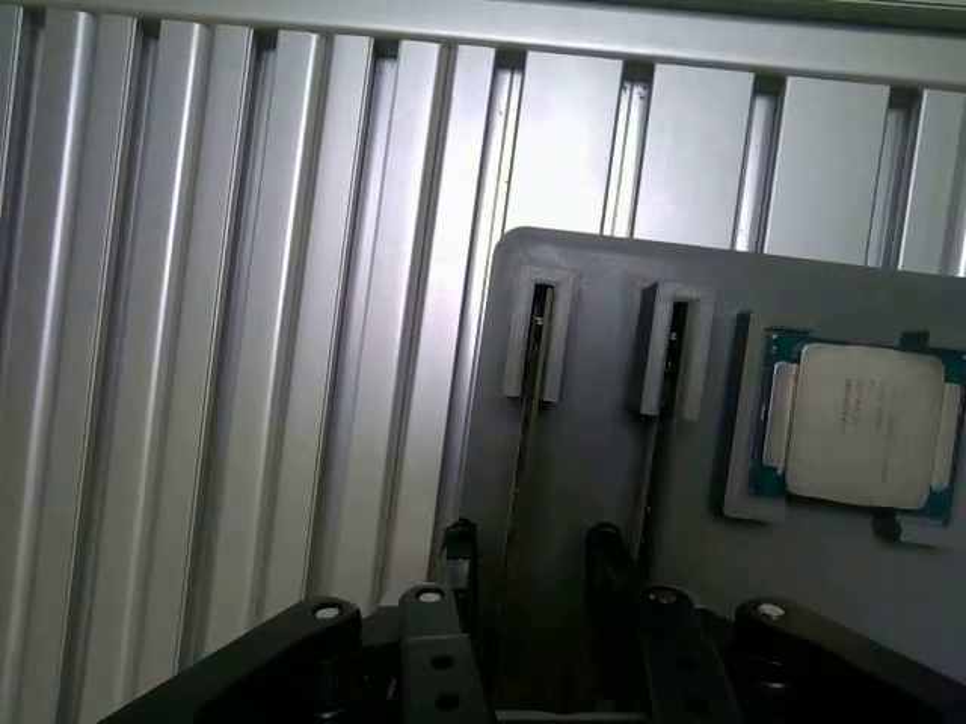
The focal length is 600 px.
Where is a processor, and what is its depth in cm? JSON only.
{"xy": [849, 424], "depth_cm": 15.5}
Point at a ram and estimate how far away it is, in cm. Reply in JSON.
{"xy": [522, 456], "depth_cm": 16.7}
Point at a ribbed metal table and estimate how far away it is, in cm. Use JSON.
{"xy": [228, 379], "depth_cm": 19.4}
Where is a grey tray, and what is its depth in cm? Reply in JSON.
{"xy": [589, 454], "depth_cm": 17.3}
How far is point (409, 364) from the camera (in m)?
0.189
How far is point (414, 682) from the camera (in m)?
0.080
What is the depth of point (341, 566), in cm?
19.0
